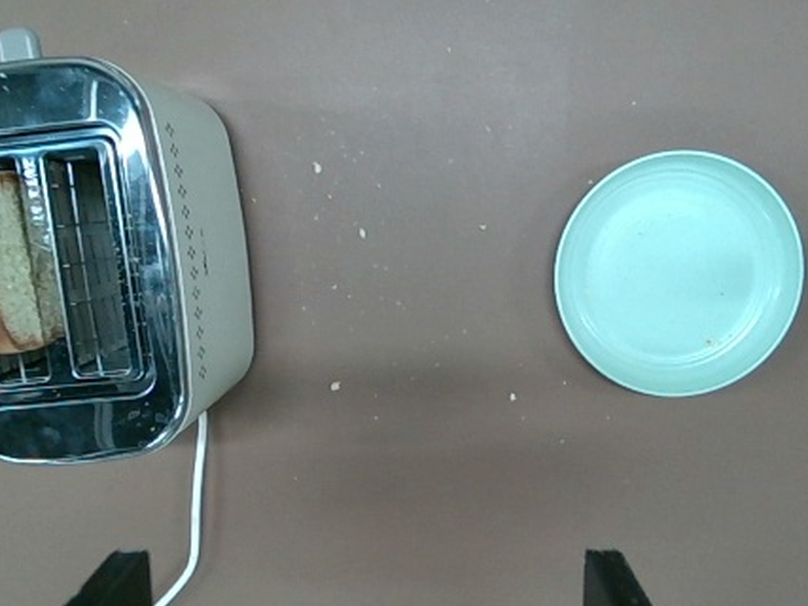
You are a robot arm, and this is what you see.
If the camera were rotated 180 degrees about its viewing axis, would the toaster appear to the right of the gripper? yes
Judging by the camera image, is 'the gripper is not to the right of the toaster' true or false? false
